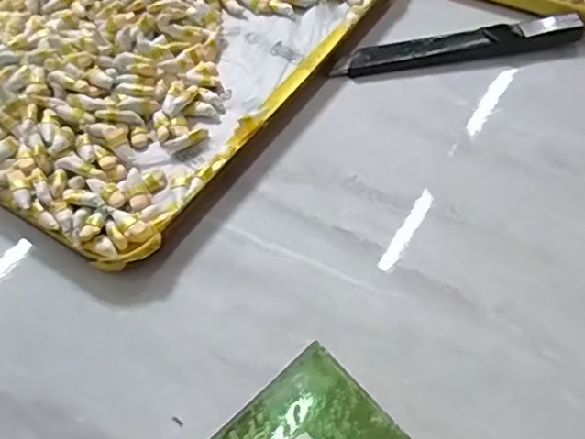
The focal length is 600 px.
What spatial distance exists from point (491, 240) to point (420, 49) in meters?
0.116

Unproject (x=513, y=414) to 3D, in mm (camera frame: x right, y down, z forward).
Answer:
(79, 70, 218)

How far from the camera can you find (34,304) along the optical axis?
0.243 meters

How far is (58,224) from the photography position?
0.832 feet

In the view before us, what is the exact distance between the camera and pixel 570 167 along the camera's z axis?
0.280 meters

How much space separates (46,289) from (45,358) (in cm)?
3.1

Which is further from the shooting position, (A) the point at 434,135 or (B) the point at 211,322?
(A) the point at 434,135

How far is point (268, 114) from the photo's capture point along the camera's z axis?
0.960 feet

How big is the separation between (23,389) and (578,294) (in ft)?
0.720

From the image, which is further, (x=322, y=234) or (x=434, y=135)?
(x=434, y=135)

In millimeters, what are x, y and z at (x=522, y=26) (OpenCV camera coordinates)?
(119, -100, 315)

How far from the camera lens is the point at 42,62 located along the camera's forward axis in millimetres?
292

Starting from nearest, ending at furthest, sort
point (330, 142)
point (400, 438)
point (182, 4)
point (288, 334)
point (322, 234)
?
point (400, 438) → point (288, 334) → point (322, 234) → point (330, 142) → point (182, 4)

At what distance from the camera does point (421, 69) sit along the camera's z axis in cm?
31.5

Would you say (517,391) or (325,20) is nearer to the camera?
(517,391)

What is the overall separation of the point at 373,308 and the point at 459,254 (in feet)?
0.150

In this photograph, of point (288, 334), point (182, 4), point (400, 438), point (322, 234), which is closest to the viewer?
point (400, 438)

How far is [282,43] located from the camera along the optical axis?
1.066 feet

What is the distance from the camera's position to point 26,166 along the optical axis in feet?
0.873

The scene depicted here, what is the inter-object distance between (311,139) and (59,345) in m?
0.147

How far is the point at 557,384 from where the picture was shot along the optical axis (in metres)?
0.224

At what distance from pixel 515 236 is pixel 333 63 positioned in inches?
5.08

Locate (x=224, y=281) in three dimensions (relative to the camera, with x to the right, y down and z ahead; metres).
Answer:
(-0.029, 0.026, 0.250)
